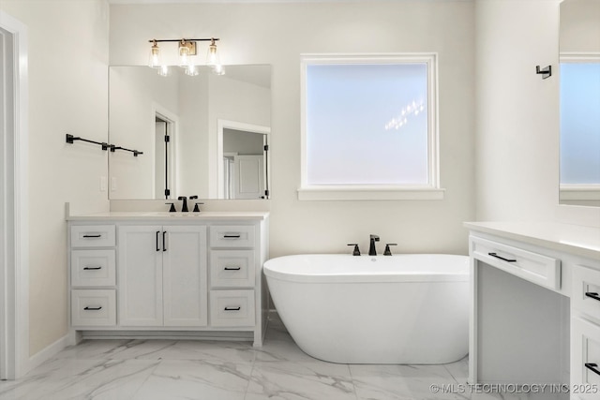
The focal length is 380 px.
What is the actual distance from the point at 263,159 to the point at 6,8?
1778 millimetres

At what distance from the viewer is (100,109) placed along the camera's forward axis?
2975 mm

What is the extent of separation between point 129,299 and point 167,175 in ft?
3.36

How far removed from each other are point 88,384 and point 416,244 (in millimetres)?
2403

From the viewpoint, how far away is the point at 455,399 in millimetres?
1882

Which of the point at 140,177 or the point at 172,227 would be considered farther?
the point at 140,177

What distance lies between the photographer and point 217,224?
253 cm

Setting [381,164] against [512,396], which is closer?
[512,396]

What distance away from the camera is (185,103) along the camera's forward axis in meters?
3.08

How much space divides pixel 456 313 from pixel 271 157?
1736 millimetres

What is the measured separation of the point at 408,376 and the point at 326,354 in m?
0.48

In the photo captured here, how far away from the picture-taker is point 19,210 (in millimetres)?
2096

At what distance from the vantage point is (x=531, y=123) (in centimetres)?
231

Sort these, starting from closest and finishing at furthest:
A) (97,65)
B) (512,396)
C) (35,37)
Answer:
(512,396) → (35,37) → (97,65)

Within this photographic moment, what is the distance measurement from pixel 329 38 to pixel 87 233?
7.56 ft

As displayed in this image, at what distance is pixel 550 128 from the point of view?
2129mm

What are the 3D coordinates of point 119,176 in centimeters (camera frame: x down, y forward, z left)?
(-19, 310, 147)

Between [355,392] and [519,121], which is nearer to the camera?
[355,392]

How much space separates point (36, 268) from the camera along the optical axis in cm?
225

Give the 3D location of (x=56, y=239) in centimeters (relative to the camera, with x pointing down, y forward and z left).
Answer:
(25, 244, 156)

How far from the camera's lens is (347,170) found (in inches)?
125

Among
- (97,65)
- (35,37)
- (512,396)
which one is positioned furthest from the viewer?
(97,65)

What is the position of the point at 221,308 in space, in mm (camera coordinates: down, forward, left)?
(723, 2525, 520)
